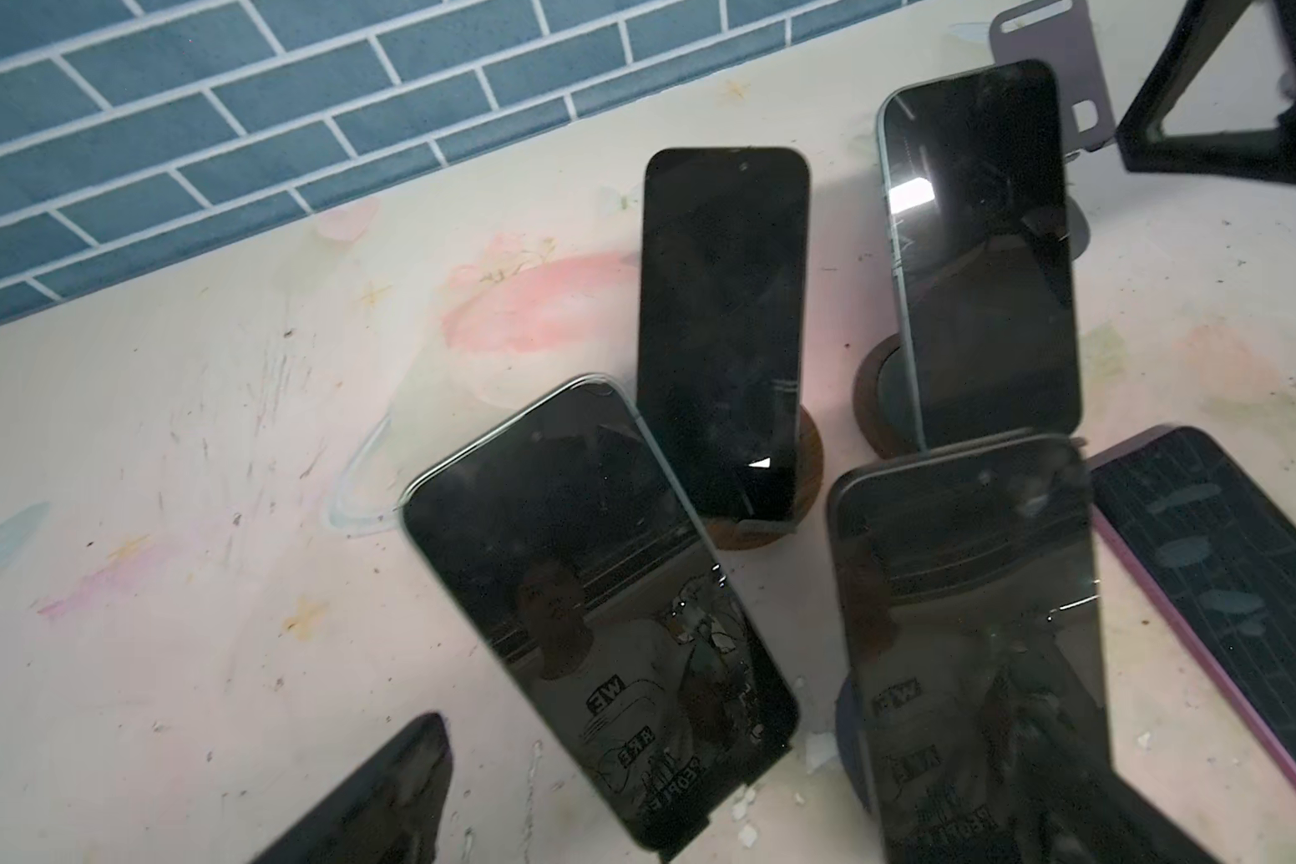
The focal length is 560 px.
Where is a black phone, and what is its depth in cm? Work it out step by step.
Location: (969, 131)
Opposite edges: (894, 263), (1068, 244)
Size in pixels = √((1068 − 894)² + (263 − 244)²) = 175 px
True size ≈ 7.3 cm
Distance = focal length × true size / size in pixels = 560 × 7.3 / 175 = 23.4 cm
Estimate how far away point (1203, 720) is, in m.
0.23
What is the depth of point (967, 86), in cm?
22.2
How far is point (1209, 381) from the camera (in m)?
0.30
